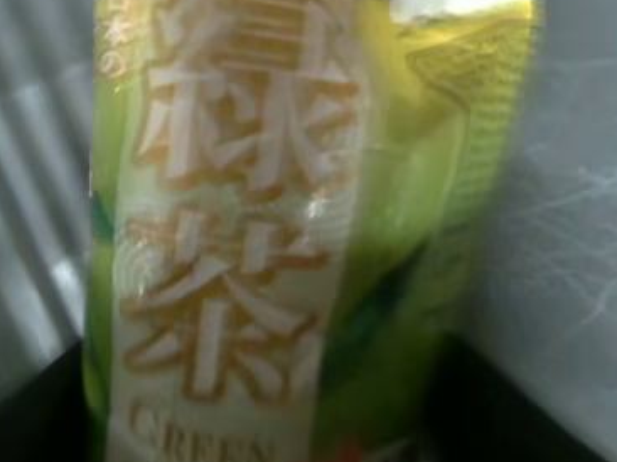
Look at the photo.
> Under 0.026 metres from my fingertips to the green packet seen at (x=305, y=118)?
No.
